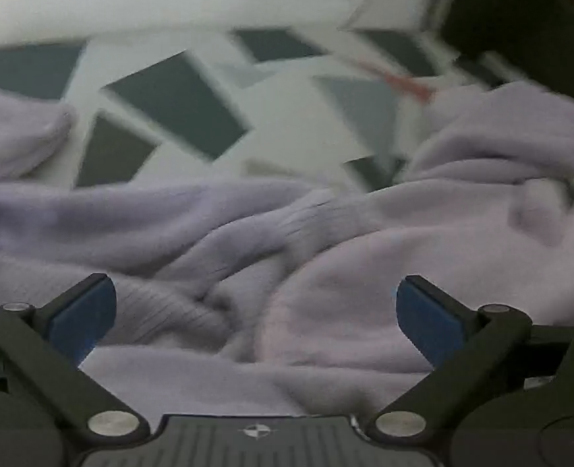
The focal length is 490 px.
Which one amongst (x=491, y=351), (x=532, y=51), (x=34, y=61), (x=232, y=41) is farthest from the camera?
(x=532, y=51)

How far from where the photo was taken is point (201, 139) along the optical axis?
14.22 inches

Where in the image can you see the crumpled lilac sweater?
(134, 227)

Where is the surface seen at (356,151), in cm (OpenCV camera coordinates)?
(5.8, -6.7, 40.3)

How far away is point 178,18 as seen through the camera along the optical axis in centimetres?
47.8

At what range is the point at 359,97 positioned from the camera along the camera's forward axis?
465 millimetres

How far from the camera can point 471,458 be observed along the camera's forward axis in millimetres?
57

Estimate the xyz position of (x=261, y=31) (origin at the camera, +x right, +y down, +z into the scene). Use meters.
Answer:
(-0.026, -0.223, 0.513)

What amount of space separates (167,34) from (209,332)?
1.141 ft

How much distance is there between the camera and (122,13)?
44.3cm

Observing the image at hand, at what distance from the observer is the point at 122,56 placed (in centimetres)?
41.1

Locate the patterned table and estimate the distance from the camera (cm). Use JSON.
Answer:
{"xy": [174, 96], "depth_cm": 38.9}

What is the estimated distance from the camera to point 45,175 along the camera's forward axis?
0.293 m

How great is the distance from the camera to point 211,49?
0.461 metres

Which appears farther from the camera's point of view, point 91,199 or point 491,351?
point 91,199

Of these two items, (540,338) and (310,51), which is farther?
(310,51)

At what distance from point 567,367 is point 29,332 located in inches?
3.77

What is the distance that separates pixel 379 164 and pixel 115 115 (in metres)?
0.215

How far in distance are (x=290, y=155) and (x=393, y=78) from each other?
8.23 inches
